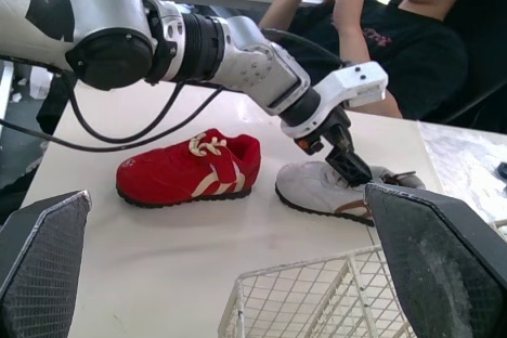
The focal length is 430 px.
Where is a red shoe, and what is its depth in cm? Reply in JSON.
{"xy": [210, 166], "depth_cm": 44.9}
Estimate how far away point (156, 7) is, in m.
0.344
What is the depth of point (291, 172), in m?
0.497
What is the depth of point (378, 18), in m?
0.960
